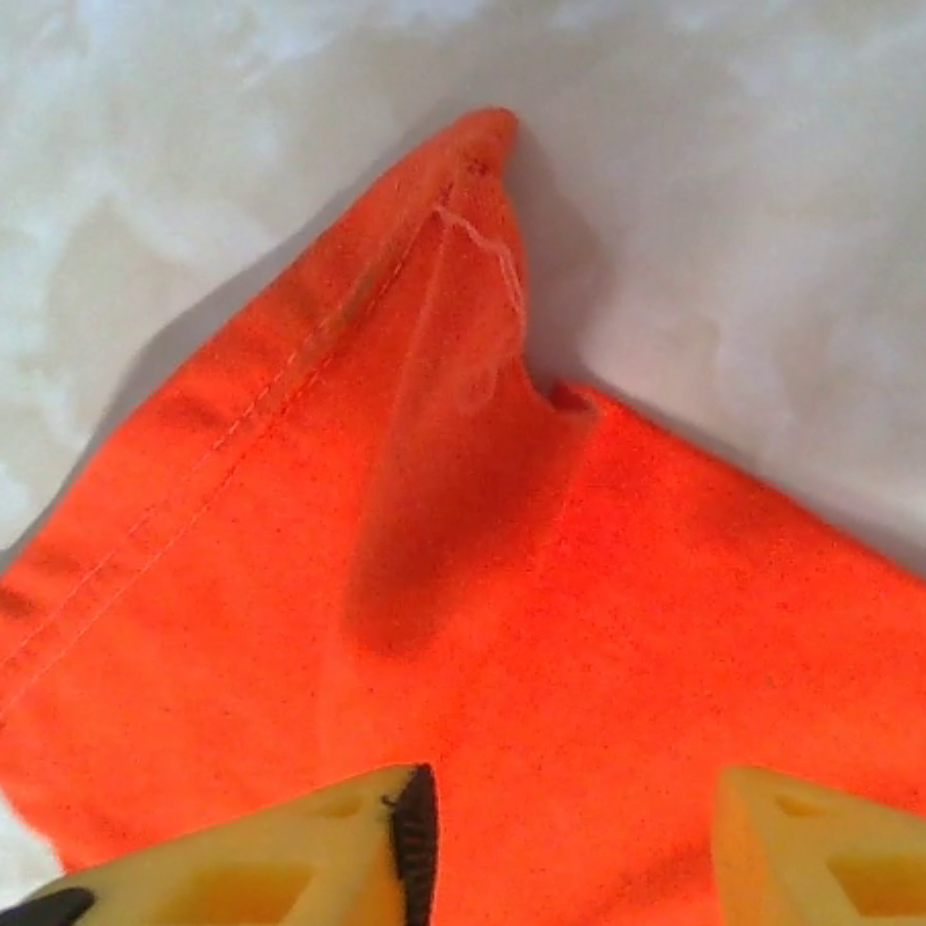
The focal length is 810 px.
For alignment with the orange cloth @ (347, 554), the direction of travel is left.
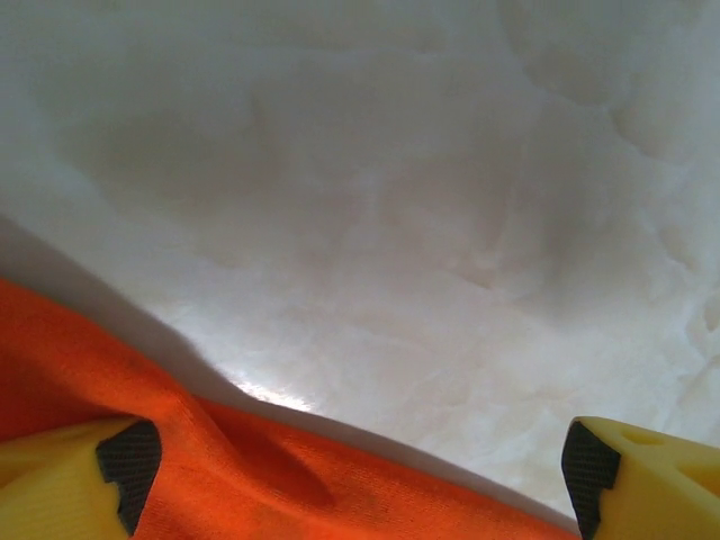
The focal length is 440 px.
For alignment with the long orange strip, the direction of travel is left.
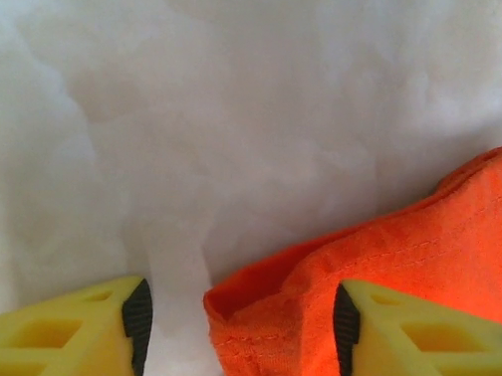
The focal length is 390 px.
For alignment with the orange cloth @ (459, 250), the direction of travel is right.
